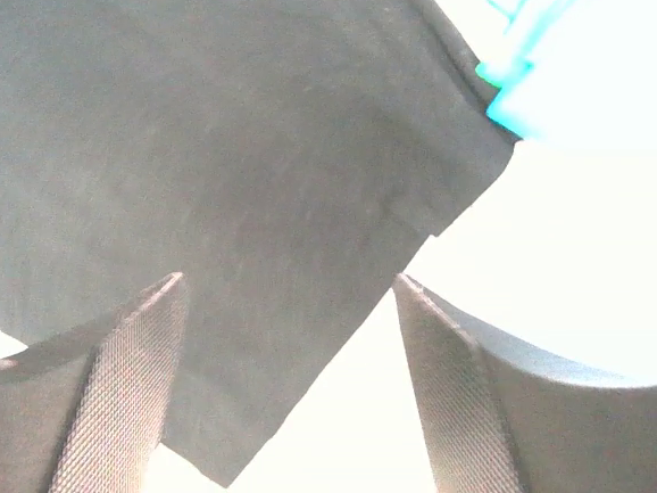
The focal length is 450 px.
fingertips to the black cloth at (x=254, y=120) under 8 centimetres? Yes or no?
No
